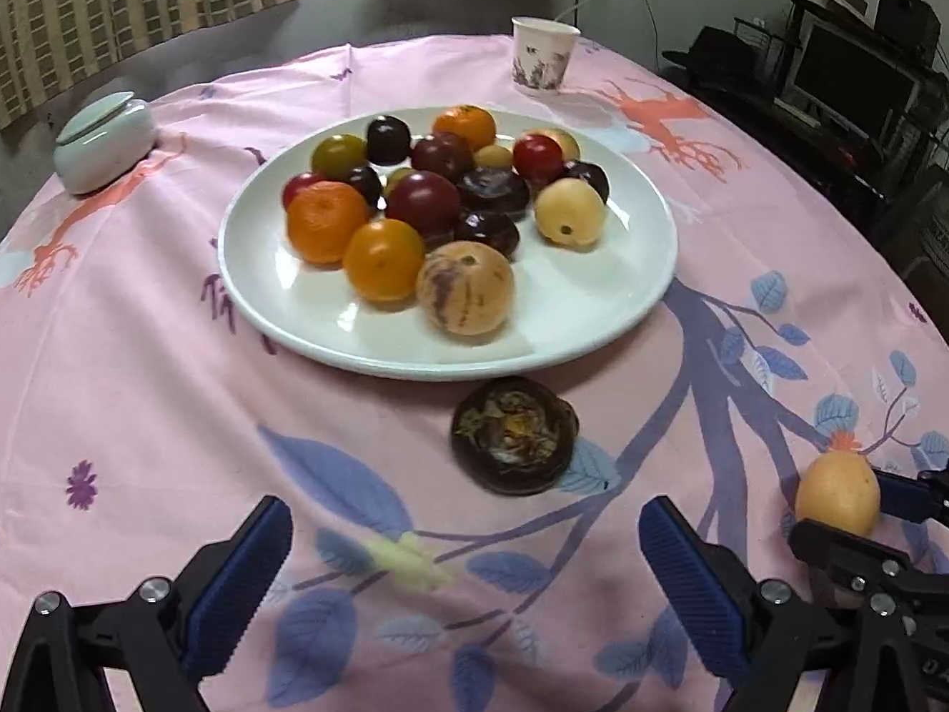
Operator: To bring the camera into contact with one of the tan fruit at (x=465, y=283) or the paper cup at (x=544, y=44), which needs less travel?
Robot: the tan fruit
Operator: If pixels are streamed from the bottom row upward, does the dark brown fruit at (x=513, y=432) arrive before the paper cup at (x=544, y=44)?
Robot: yes
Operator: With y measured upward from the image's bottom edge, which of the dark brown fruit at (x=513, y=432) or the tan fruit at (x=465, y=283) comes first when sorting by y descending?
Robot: the tan fruit
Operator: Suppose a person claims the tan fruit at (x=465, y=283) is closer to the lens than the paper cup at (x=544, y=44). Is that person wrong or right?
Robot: right
